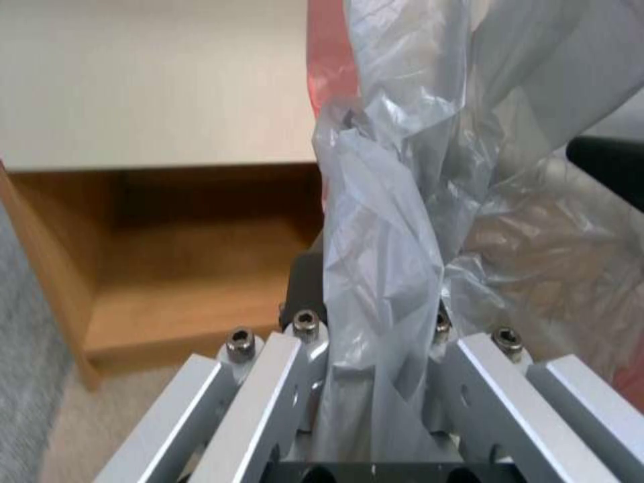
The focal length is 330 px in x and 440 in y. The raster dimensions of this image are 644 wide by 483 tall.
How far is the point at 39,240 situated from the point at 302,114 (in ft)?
0.958

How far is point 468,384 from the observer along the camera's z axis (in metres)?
0.081

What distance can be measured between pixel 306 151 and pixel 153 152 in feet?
0.505

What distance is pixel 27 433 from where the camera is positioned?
419mm

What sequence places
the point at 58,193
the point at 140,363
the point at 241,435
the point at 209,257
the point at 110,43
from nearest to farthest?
the point at 241,435, the point at 110,43, the point at 58,193, the point at 140,363, the point at 209,257

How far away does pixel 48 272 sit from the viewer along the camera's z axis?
354 millimetres

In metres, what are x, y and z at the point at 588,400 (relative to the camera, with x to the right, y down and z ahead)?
(0.058, 0.026, 0.070)

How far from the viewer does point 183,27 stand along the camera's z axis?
0.270m

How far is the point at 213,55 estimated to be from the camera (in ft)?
0.941

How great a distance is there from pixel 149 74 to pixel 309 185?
45.3 centimetres

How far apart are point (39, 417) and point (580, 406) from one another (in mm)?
584

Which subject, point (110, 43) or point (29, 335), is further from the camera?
point (29, 335)

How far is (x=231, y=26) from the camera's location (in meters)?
0.278

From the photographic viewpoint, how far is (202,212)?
616mm

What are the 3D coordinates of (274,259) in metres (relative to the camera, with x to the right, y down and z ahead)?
(-0.083, 0.024, 0.570)

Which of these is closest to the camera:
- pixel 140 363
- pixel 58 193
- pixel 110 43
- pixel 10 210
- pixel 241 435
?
pixel 241 435

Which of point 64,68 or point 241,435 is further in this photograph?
point 64,68

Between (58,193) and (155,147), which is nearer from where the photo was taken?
(155,147)

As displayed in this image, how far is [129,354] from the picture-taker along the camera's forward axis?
0.454 meters

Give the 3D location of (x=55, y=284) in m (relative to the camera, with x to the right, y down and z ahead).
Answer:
(-0.302, 0.036, 0.366)

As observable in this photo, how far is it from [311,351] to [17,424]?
0.538 metres

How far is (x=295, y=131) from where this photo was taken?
34.3 cm

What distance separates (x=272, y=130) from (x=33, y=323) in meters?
0.476
